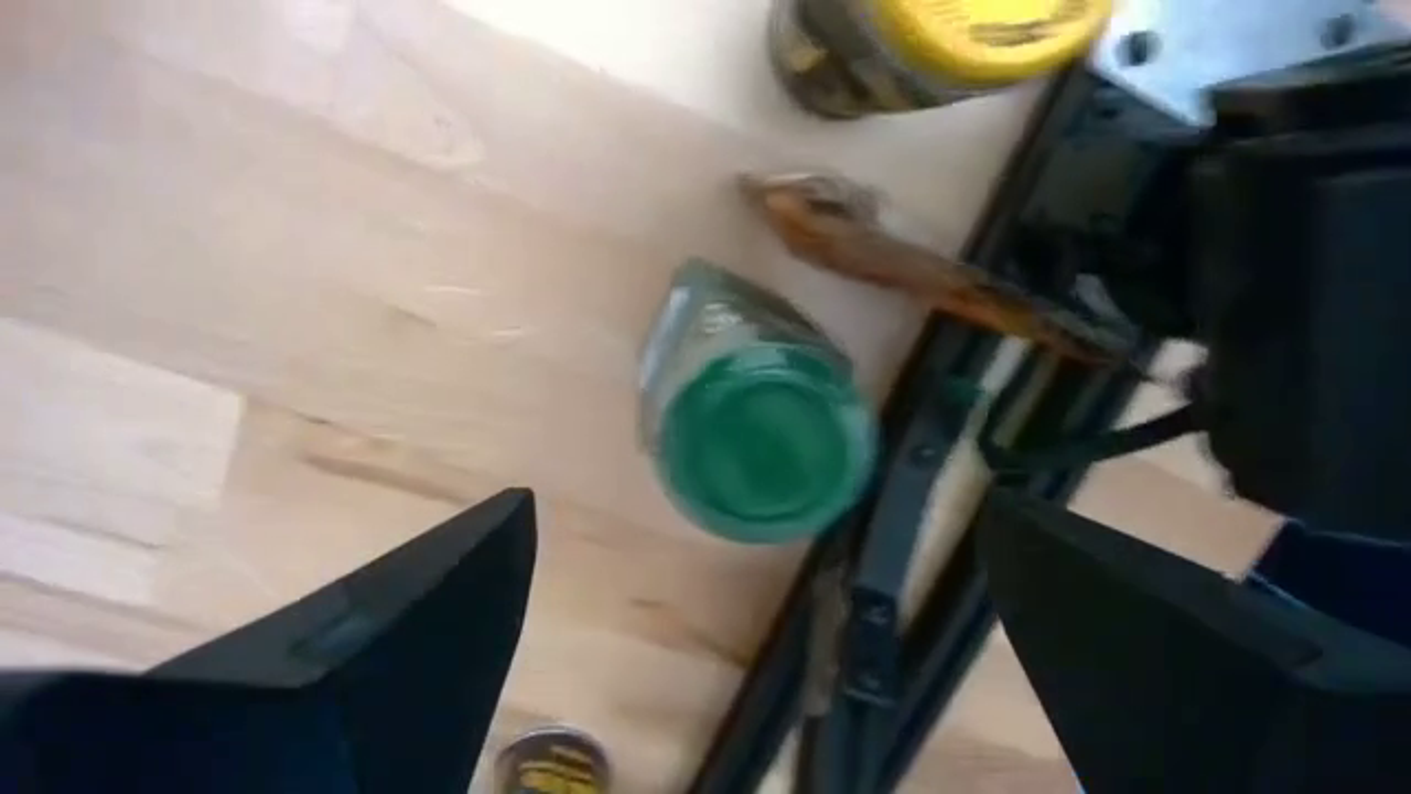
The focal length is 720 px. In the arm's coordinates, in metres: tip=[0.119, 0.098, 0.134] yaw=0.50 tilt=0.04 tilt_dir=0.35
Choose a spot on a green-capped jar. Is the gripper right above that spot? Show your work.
Green-capped jar: pixel (757, 433)
Where the gripper would land: (752, 426)
Error right in the picture: about 0.001 m
Error up in the picture: about -0.002 m
Picture right, in the arm's axes = (cos(yaw), sin(yaw)) = (cos(0.50), sin(0.50)) = (0.878, 0.479)
Picture up, in the arm's axes = (-sin(yaw), cos(yaw)) = (-0.479, 0.878)
Move = error right * picture right + error up * picture up = 0.001 * (0.878, 0.479) + (-0.002) * (-0.479, 0.878) = (0.002, -0.001) m
Goal = tip + move = (0.119, 0.098) + (0.002, -0.001) = (0.121, 0.097) m
Distance to move = sqrt(0.002^2 + (-0.001)^2) = 0.002 m
Lined up (within 0.02 m)? 0.002 < 0.02, so yes
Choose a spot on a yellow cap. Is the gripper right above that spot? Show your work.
Yellow cap: pixel (938, 34)
Where the gripper would land: (752, 426)
Error right in the picture: about 0.033 m
Error up in the picture: about 0.070 m
Picture right, in the arm's axes = (cos(yaw), sin(yaw)) = (cos(0.50), sin(0.50)) = (0.878, 0.479)
Picture up, in the arm's axes = (-sin(yaw), cos(yaw)) = (-0.479, 0.878)
Move = error right * picture right + error up * picture up = 0.033 * (0.878, 0.479) + 0.070 * (-0.479, 0.878) = (-0.005, 0.077) m
Goal = tip + move = (0.119, 0.098) + (-0.005, 0.077) = (0.114, 0.175) m
Distance to move = sqrt((-0.005)^2 + 0.077^2) = 0.077 m
Lined up (within 0.02 m)? 0.077 >= 0.02, so no
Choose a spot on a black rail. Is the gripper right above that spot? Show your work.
Black rail: pixel (905, 528)
Where the gripper would land: (752, 426)
Error right in the picture: about 0.060 m
Error up in the picture: about -0.070 m
Picture right, in the arm's axes = (cos(yaw), sin(yaw)) = (cos(0.50), sin(0.50)) = (0.878, 0.479)
Picture up, in the arm's axes = (-sin(yaw), cos(yaw)) = (-0.479, 0.878)
Move = error right * picture right + error up * picture up = 0.060 * (0.878, 0.479) + (-0.070) * (-0.479, 0.878) = (0.086, -0.033) m
Goal = tip + move = (0.119, 0.098) + (0.086, -0.033) = (0.205, 0.065) m
Distance to move = sqrt(0.086^2 + (-0.033)^2) = 0.092 m
Lined up (within 0.02 m)? 0.092 >= 0.02, so no
